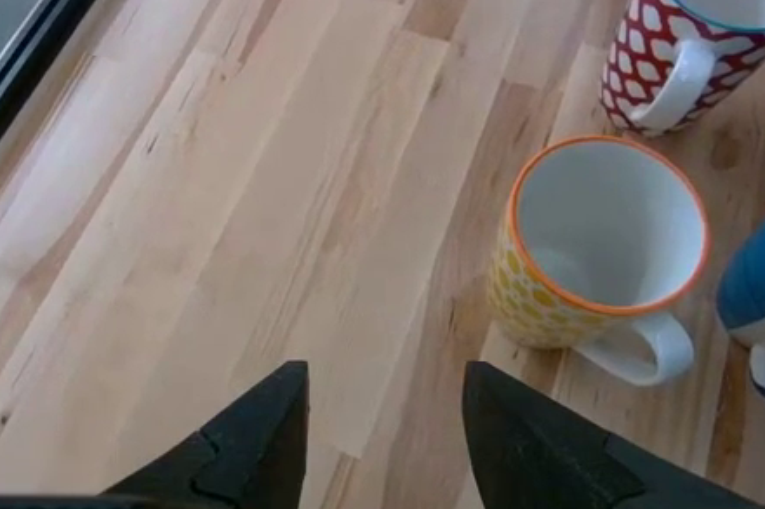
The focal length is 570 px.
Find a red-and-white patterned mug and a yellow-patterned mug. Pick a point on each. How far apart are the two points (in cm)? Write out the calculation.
Red-and-white patterned mug: pixel (708, 23), depth ≈ 27.2 cm
Yellow-patterned mug: pixel (604, 240), depth ≈ 30.5 cm
Offset across the image ≈ 11.0 cm
Depth offset = 30.5 - 27.2 = 3.3 cm
Total distance = sqrt(offset across the image^2 + depth offset^2) = sqrt(11.0^2 + 3.3^2) = 11.5 cm
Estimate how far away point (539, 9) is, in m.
0.415
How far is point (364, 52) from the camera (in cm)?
40.9
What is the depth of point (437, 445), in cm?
31.5
